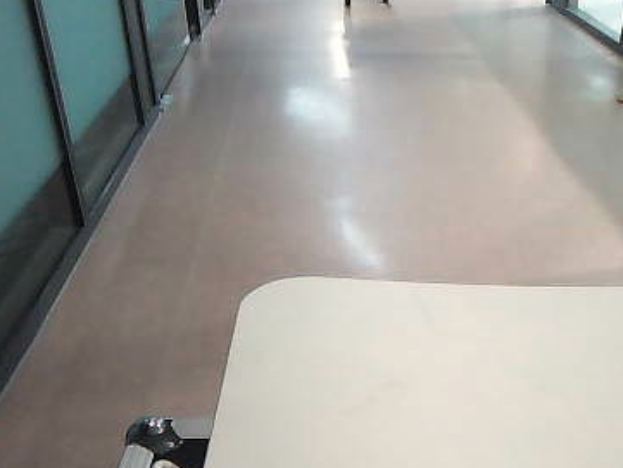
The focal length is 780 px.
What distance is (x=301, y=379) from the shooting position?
0.495m

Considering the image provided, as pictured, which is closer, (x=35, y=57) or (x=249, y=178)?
(x=35, y=57)

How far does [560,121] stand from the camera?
3.242 metres

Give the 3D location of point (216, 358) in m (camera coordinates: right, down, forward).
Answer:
(-0.219, 0.287, 1.814)

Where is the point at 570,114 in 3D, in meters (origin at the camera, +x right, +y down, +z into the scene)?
(1.101, -0.508, 3.307)

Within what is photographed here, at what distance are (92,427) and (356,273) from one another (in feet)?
2.722

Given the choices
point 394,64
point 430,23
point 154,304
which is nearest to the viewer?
point 154,304

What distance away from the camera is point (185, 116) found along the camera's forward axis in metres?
3.505

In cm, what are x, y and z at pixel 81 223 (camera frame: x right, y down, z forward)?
(-67.4, -2.7, 239.9)

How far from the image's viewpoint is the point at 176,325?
6.437 feet

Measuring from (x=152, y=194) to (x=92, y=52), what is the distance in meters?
0.482

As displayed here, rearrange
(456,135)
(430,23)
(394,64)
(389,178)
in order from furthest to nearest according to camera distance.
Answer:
(430,23) > (394,64) > (456,135) > (389,178)

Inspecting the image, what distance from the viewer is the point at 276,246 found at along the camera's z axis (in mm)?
2333

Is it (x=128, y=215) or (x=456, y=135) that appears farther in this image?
(x=456, y=135)

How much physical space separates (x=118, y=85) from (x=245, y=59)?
144.3 cm

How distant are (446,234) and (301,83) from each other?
1782 mm

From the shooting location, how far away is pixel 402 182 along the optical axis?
8.978 ft

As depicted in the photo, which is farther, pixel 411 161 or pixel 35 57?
pixel 411 161

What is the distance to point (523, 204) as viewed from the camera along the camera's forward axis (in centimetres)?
251.5

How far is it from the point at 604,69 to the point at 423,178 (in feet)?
5.537

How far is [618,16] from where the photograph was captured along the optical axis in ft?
14.063

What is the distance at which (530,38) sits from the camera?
4.543m

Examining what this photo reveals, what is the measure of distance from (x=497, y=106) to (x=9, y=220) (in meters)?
2.233
